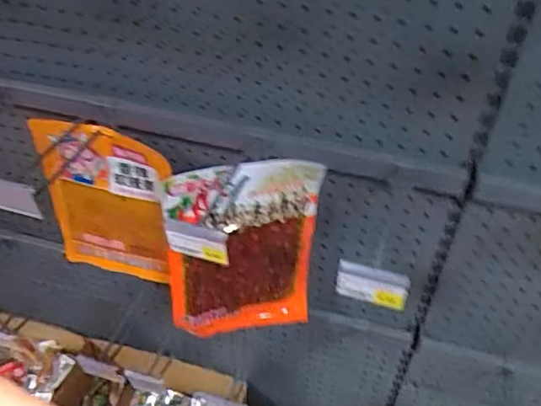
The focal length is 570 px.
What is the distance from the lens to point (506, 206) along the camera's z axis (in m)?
0.663

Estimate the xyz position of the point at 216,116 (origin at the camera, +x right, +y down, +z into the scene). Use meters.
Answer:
(-0.066, -0.105, 0.693)

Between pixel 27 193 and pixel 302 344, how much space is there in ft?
1.844

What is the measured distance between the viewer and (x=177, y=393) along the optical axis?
1.165 m

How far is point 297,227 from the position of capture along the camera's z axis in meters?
0.726

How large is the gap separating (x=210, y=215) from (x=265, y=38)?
21.2 centimetres

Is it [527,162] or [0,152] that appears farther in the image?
[0,152]

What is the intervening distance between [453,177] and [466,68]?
0.410 feet

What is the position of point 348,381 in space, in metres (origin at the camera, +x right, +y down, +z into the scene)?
(0.141, 0.323, 1.027)

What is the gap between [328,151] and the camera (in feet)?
2.178

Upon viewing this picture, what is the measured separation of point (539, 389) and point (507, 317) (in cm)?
15.9

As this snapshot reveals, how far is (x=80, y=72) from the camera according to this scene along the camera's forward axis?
2.321 feet

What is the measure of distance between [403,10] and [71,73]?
0.414 metres

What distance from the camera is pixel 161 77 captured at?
0.678m

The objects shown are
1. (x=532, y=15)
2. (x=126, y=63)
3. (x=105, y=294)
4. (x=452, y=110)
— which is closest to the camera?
(x=532, y=15)

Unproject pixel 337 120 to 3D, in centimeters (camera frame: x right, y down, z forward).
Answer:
(7.7, -9.5, 65.5)

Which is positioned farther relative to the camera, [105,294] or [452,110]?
[105,294]

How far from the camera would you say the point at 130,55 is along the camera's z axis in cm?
66.6

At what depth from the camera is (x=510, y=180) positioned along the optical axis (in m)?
0.644

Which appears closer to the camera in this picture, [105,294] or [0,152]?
[0,152]

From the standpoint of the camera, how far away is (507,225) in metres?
0.684

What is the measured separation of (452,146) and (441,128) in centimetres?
2.5

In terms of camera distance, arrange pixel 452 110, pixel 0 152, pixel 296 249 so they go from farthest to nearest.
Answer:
pixel 0 152 > pixel 296 249 > pixel 452 110
